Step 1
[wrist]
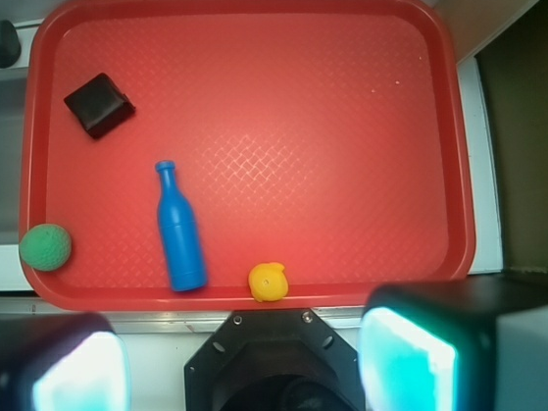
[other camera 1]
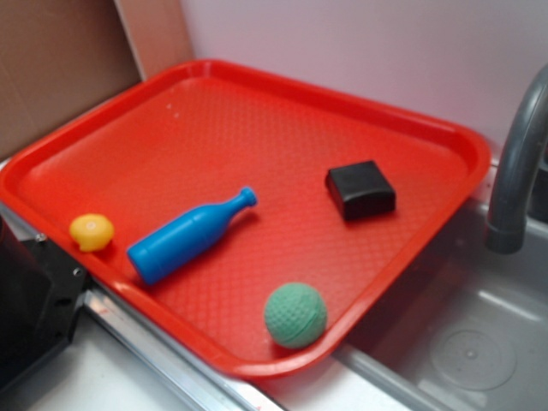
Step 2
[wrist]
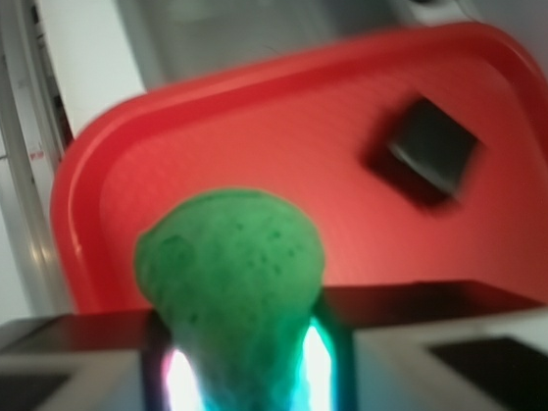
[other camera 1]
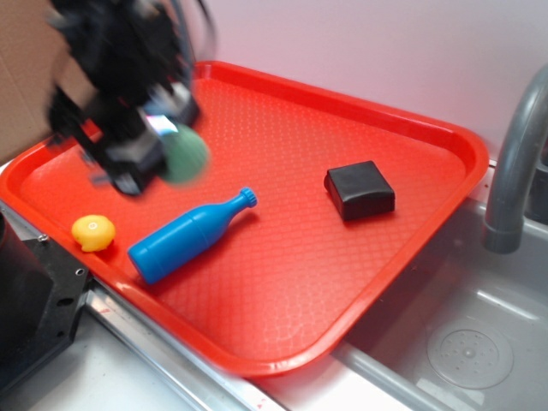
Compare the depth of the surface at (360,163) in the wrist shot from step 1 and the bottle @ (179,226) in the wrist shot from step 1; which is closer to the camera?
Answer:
The bottle @ (179,226) in the wrist shot from step 1.
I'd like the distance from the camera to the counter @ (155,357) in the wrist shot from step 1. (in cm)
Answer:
It's 27.7 cm away.
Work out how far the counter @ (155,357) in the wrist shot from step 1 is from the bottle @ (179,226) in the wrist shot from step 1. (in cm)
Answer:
Roughly 12.3 cm.
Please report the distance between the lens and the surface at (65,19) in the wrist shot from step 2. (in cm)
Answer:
The camera is 17.0 cm from the surface at (65,19) in the wrist shot from step 2.
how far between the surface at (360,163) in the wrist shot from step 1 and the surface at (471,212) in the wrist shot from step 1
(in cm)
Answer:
~11.1 cm
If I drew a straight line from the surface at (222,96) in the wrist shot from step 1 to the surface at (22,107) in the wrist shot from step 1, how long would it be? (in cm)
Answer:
That's roughly 20.2 cm.
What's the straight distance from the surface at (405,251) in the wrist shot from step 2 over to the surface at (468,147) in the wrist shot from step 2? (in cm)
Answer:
roughly 6.2 cm
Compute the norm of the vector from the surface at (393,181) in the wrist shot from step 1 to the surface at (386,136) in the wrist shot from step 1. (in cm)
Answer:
I get 4.3 cm.
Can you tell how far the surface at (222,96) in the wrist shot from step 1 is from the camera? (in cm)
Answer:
Approximately 30.6 cm.
